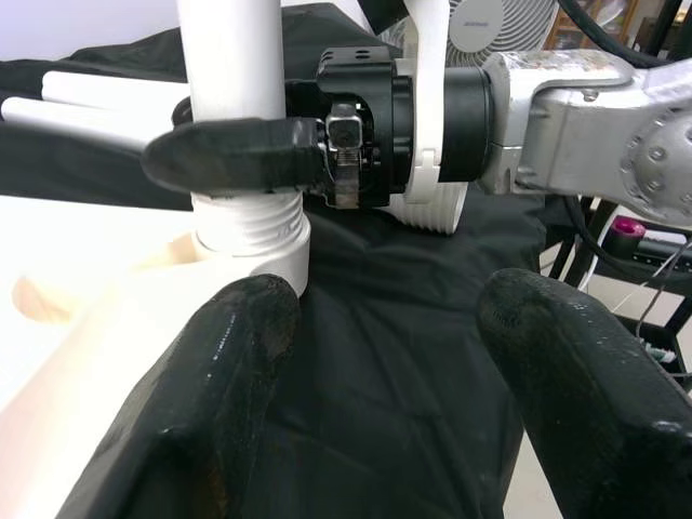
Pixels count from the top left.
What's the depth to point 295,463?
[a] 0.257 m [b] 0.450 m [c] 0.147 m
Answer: [c] 0.147 m
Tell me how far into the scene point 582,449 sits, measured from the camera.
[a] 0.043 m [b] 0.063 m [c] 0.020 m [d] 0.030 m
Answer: [b] 0.063 m
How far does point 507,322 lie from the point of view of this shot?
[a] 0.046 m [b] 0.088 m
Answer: [b] 0.088 m
